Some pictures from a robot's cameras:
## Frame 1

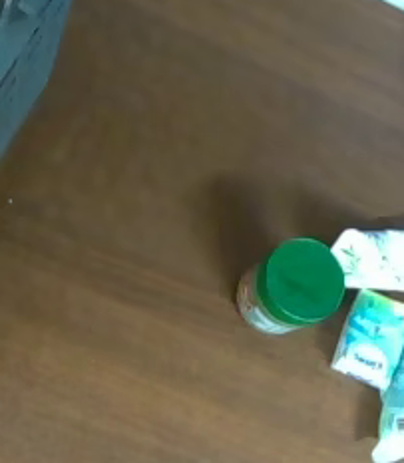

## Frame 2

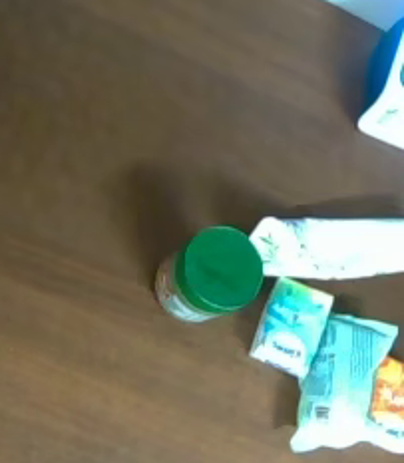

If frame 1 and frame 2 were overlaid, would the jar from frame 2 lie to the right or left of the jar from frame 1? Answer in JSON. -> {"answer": "left"}
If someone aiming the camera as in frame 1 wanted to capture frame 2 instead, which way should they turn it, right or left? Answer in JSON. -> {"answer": "right"}
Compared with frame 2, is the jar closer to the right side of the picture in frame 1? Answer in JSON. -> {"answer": "yes"}
